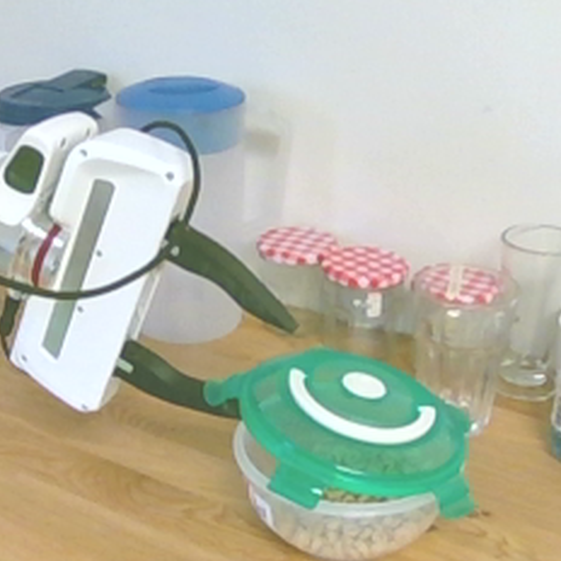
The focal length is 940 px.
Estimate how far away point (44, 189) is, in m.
0.597
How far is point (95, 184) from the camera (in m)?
0.595
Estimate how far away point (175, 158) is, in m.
0.579
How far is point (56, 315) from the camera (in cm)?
64.9
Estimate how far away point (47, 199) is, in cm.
59.5
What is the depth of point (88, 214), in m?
0.606
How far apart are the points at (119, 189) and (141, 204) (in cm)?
1.7
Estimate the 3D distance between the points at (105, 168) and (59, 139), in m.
0.033
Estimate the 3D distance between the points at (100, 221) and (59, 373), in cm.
12.4
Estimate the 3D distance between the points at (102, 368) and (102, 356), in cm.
1.0
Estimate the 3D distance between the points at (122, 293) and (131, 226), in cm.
4.8
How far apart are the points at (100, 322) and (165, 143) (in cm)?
12.8
